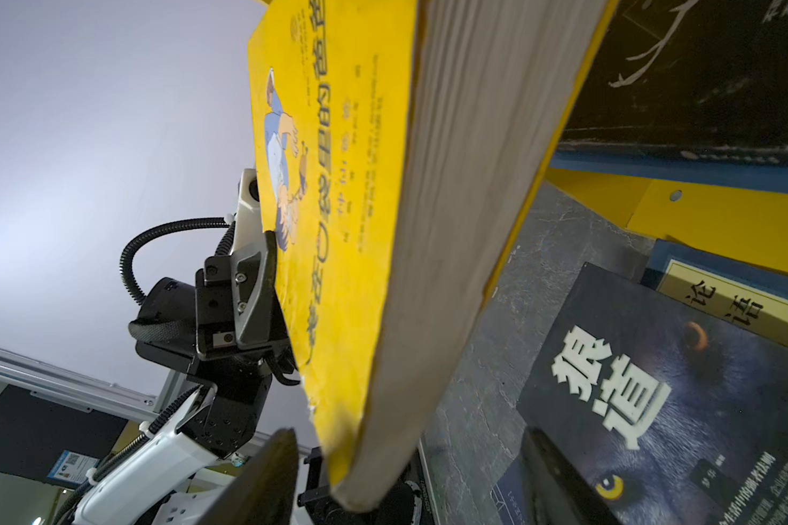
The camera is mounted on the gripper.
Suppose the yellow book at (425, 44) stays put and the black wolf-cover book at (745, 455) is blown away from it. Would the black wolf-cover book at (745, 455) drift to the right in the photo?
yes
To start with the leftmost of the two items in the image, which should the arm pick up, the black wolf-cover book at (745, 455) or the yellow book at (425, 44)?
the yellow book
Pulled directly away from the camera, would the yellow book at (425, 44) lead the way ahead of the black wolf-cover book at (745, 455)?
no
